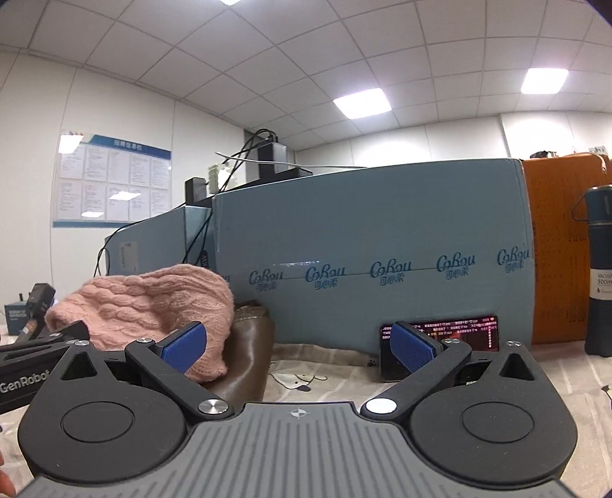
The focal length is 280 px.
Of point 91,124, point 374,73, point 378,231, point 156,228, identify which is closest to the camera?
point 378,231

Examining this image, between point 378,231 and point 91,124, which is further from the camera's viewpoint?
point 91,124

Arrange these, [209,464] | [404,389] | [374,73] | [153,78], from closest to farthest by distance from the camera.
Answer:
[209,464] < [404,389] < [153,78] < [374,73]

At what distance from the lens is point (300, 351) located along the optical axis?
372mm

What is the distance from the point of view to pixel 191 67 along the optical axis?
2030mm

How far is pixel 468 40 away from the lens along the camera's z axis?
1.654 m

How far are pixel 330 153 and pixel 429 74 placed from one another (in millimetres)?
2070

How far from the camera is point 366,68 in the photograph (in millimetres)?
2320

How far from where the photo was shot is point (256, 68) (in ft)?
7.315

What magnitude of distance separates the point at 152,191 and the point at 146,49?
4.215 ft

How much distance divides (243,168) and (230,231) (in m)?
0.172

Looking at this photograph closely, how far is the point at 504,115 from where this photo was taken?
290.5 cm

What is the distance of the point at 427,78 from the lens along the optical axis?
2.405 metres

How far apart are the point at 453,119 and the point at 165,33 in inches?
145.87

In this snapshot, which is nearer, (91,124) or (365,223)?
(365,223)

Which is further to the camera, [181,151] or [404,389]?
[181,151]

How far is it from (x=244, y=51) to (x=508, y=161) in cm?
242.0

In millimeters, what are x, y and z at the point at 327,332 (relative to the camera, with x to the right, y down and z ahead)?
(41, 103, 371)

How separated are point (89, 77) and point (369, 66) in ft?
8.475

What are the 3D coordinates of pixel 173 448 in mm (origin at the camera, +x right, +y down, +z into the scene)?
(-23, 36, 41)

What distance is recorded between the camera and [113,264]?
674 millimetres

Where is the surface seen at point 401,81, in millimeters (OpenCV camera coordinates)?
(1121, -1863, 2534)

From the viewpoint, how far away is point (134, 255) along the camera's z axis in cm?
60.7
